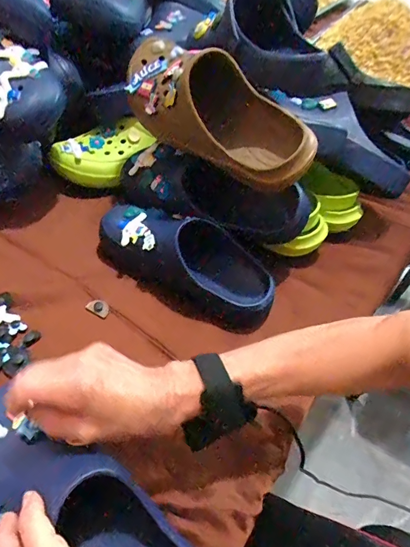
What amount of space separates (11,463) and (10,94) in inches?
16.72

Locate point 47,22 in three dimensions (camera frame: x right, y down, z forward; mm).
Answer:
(-223, -355, 538)

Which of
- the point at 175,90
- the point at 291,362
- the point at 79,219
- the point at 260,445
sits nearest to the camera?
the point at 291,362

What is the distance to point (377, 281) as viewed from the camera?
0.613 metres

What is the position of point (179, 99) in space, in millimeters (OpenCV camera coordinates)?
(-30, -204, 445)

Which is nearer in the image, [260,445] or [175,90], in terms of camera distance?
[260,445]

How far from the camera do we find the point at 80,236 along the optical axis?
67.5 cm

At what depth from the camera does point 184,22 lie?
26.42 inches

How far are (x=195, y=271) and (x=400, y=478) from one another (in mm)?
834

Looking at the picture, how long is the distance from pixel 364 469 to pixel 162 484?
2.518ft

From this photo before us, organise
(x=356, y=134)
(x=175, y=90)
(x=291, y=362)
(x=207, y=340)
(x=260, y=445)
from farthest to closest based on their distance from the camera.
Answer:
(x=356, y=134)
(x=207, y=340)
(x=175, y=90)
(x=260, y=445)
(x=291, y=362)

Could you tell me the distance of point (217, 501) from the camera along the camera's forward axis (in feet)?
1.197

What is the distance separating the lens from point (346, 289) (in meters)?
0.591

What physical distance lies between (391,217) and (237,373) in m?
0.514

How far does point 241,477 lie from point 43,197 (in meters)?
0.512

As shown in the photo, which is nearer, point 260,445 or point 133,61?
point 260,445

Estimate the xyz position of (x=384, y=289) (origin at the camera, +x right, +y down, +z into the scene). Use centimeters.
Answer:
(28.2, 2.5, 59.8)

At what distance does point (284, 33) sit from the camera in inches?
22.46

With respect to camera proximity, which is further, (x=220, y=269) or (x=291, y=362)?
(x=220, y=269)

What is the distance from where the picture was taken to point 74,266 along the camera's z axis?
686 millimetres

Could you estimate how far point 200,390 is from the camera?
30.7cm

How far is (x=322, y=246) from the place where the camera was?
58.2cm

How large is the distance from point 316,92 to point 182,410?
523 mm
